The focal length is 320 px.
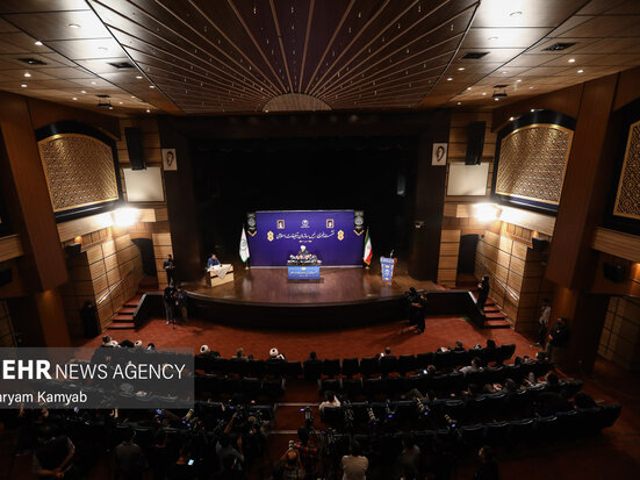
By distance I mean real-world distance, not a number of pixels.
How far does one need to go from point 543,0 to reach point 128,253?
549 inches

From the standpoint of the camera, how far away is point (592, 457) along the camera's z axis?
611 centimetres

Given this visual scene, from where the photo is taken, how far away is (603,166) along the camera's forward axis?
759 centimetres

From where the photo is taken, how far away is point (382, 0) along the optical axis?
11.7 feet

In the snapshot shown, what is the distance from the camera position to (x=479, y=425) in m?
5.84

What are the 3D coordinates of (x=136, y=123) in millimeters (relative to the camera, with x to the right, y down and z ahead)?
(-6942, -4376, 11772)

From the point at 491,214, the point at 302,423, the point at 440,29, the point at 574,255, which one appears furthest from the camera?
the point at 491,214

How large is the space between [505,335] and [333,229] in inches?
293

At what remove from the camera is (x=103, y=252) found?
11.1 metres

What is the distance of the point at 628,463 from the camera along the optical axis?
237 inches

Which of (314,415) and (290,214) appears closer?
(314,415)

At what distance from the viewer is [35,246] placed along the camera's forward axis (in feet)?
25.5

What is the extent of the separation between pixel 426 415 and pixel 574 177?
6.78m

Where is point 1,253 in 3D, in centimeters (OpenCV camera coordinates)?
(-739, 33, 708)

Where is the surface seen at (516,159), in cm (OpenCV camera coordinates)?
(643, -264, 1092)

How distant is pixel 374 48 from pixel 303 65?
1.38 meters

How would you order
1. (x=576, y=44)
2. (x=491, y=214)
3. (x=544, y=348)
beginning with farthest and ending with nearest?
(x=491, y=214) → (x=544, y=348) → (x=576, y=44)

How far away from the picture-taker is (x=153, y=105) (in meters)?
9.49

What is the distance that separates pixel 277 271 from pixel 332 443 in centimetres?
927

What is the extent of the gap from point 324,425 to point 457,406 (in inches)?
104

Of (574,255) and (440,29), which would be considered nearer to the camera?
(440,29)

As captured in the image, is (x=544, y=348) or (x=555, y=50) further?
(x=544, y=348)

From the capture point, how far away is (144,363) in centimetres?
730
